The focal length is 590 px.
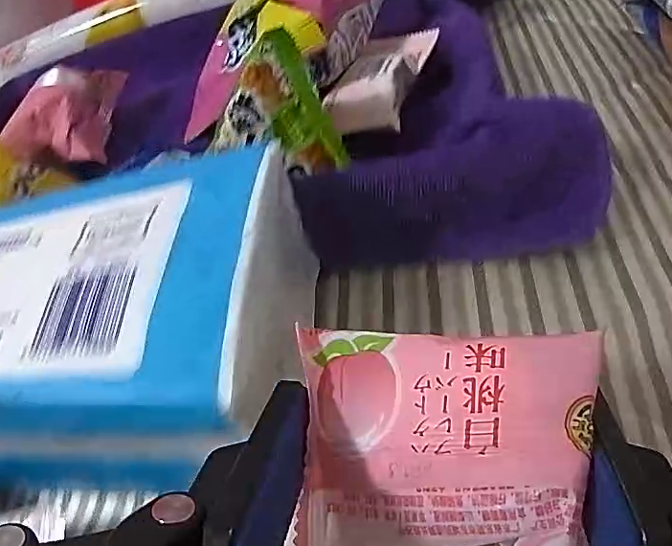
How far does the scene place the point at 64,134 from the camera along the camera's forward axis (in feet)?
0.942

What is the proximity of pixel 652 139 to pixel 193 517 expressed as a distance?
0.227 meters

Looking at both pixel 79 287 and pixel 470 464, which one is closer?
pixel 470 464

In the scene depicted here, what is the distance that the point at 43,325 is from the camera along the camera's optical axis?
0.145m

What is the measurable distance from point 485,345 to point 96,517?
5.52 inches

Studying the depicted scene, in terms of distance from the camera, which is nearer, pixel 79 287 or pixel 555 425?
pixel 555 425

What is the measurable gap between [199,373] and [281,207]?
6.6 cm

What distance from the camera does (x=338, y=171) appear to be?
191mm

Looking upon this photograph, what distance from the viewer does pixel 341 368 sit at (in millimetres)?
110

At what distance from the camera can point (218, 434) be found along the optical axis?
0.421 feet

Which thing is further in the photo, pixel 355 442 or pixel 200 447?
pixel 200 447

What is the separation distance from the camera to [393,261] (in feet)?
0.671

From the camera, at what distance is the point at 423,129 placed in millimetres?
234

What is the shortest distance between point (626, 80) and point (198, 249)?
0.223m

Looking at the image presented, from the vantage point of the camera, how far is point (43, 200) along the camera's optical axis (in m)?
0.188

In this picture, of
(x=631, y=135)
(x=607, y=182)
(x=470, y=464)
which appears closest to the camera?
(x=470, y=464)

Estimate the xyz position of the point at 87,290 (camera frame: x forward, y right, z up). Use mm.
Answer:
(148, -67, -5)

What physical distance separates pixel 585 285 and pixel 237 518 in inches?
5.57

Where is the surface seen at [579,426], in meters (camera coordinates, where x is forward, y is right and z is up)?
(0.094, 0.041, -0.027)

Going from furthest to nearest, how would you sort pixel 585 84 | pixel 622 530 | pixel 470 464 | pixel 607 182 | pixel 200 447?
pixel 585 84 → pixel 607 182 → pixel 200 447 → pixel 470 464 → pixel 622 530

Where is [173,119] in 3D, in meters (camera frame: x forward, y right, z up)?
(0.324, -0.095, 0.086)

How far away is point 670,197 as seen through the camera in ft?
0.635
